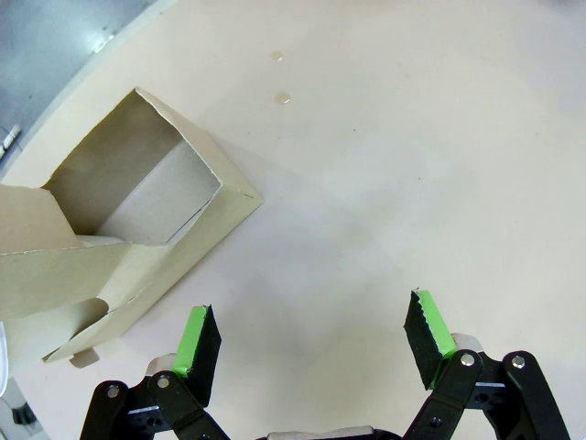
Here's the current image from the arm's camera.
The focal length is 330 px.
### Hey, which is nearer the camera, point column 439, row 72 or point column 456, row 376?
It looks like point column 456, row 376 is nearer.

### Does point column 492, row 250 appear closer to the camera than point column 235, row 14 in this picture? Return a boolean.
True

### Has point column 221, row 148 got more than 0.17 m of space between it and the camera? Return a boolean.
True

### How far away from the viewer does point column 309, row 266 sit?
Roughly 0.239 m.

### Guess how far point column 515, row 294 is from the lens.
Point column 515, row 294 sits about 0.214 m away.

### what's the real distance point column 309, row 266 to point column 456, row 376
Straight line: 0.161 m.

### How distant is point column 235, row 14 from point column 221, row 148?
That's roughly 0.135 m.

